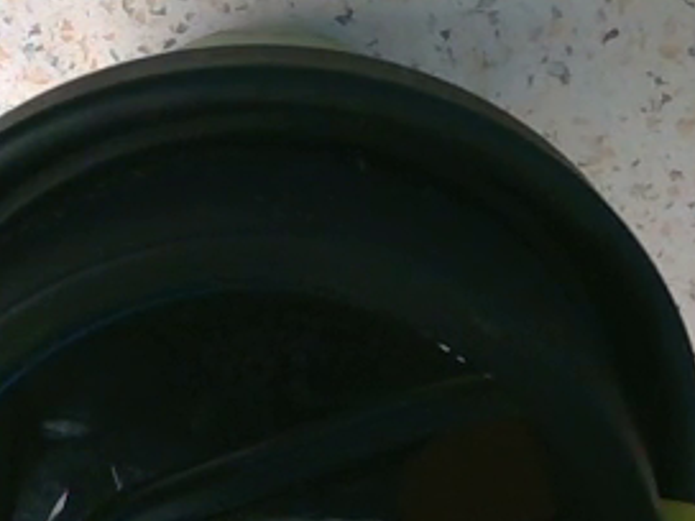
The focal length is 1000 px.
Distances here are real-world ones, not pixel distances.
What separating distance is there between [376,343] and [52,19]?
13.1 cm

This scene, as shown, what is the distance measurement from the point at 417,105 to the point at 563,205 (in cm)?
1.7

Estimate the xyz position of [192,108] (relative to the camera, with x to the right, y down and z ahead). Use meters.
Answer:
(-0.014, -0.014, 0.088)

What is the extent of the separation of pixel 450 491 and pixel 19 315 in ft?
0.136

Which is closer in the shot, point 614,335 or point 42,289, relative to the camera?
point 42,289

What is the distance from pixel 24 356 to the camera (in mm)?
79

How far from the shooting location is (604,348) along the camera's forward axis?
0.098 metres

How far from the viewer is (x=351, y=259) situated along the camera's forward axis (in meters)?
0.081

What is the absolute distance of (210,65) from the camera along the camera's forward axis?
3.47 inches

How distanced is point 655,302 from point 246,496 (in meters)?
0.043

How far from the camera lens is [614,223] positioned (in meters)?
0.096

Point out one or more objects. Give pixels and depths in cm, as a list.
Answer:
- black lid [249,437]: 8.9 cm

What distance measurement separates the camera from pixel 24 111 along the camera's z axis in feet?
0.296

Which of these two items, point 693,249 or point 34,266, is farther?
point 693,249

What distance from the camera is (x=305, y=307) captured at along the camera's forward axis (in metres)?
0.085

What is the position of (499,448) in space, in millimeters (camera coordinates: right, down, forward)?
(13, 16, 91)

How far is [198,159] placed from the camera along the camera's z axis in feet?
0.286

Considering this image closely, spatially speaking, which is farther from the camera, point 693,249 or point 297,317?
point 693,249
